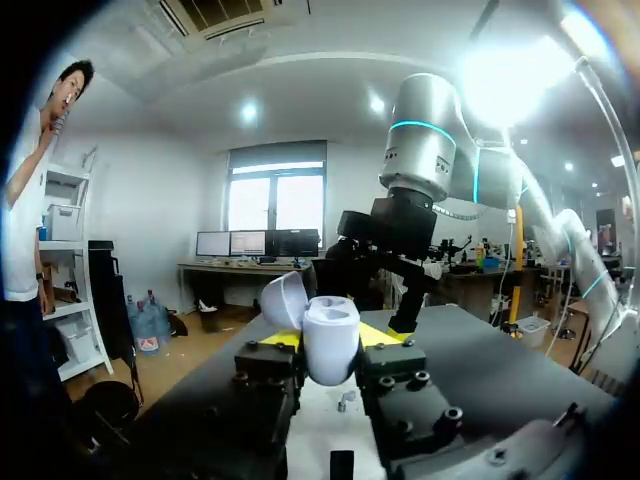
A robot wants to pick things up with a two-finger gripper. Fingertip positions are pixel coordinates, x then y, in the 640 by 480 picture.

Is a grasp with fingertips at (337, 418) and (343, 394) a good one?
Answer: Yes

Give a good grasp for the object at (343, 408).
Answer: [[328, 396], [365, 416]]

